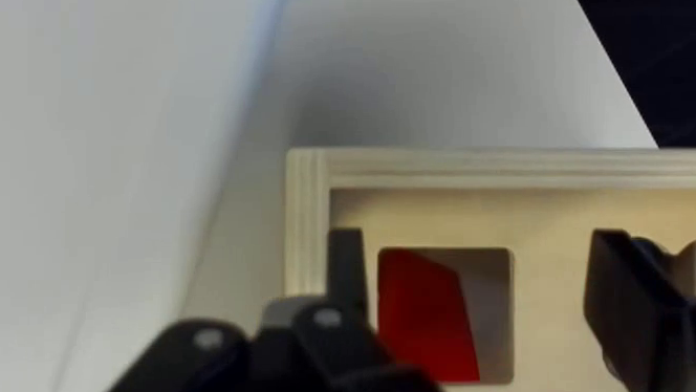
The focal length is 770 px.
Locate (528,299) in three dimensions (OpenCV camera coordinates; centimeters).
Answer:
(4.7, 2.7, 20.2)

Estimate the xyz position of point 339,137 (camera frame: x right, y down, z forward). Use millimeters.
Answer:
(-4, -25, 327)

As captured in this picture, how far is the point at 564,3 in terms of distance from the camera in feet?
1.11

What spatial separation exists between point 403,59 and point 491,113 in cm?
4.5

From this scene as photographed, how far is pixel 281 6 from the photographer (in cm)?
20.5

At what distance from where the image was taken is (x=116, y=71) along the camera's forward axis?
0.20 meters

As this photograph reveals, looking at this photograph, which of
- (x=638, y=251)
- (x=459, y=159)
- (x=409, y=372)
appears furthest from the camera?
(x=459, y=159)

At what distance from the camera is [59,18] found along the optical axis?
0.649 feet

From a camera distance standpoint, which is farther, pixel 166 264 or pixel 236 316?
pixel 236 316

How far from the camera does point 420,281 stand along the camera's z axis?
7.77 inches

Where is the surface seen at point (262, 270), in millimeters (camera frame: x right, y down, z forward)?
(-36, 32, 324)

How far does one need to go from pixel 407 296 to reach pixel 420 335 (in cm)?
1.1

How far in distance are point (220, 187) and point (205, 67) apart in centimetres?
3.1

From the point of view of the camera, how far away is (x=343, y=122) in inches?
12.89

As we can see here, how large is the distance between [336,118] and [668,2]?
3.292ft

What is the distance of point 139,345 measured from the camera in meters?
0.20

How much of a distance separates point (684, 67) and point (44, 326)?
115.8 cm

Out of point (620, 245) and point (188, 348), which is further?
point (620, 245)

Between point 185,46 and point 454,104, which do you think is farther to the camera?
point 454,104

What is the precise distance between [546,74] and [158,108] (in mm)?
195

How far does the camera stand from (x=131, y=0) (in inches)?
7.81

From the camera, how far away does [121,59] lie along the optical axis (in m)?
0.20

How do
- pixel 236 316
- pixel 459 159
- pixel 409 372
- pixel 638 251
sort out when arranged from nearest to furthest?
pixel 409 372, pixel 638 251, pixel 459 159, pixel 236 316
